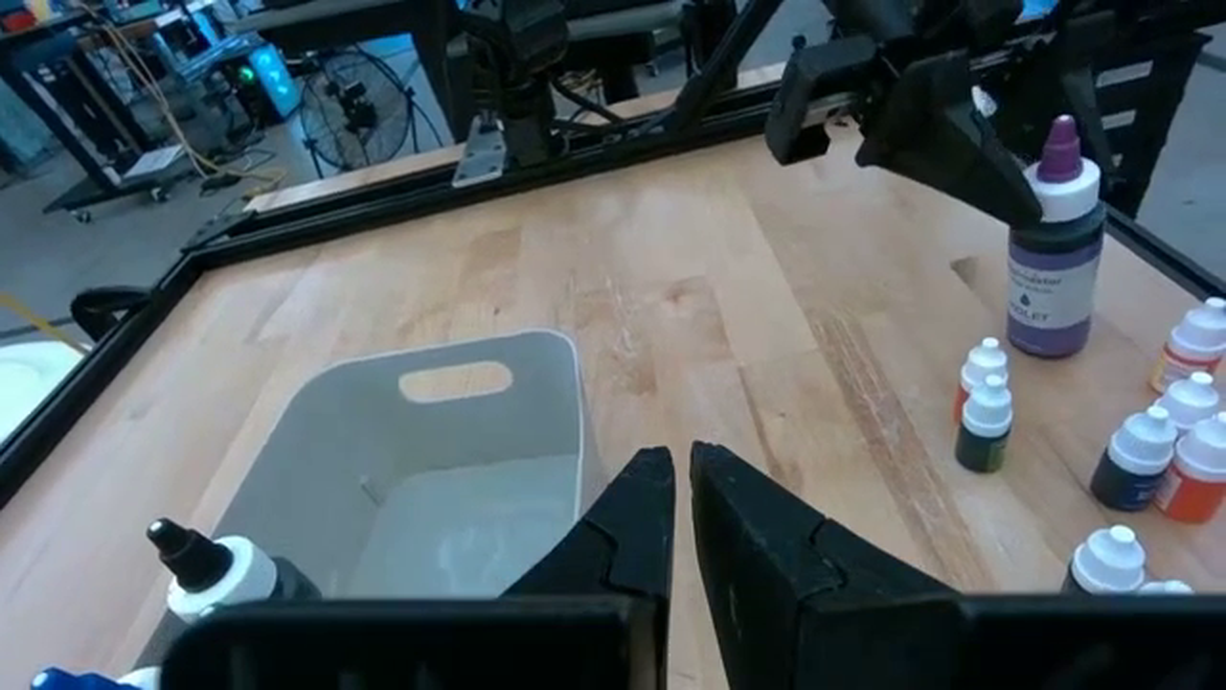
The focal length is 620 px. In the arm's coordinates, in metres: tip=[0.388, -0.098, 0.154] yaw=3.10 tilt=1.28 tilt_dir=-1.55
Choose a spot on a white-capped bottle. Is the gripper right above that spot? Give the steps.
White-capped bottle: pixel (1108, 558)
Going straight down, the gripper lands: below the image
Gap right in the image ≈ 0.122 m
Gap up in the image ≈ 0.039 m
Image right, in the arm's axes = (cos(yaw), sin(yaw)) = (cos(3.10), sin(3.10)) = (-0.999, 0.042)
Image up, in the arm's axes = (-sin(yaw), cos(yaw)) = (-0.042, -0.999)
Move = gap right × image right + gap up × image up = 0.122 × (-0.999, 0.042) + 0.039 × (-0.042, -0.999) = (-0.124, -0.034) m
Goal = tip + move = (0.388, -0.098) + (-0.124, -0.034) = (0.264, -0.132) m
Length of the move = √((-0.124)² + (-0.034)²) = 0.129 m
Lined up (within 0.02 m)? 0.129 ≥ 0.02, so no
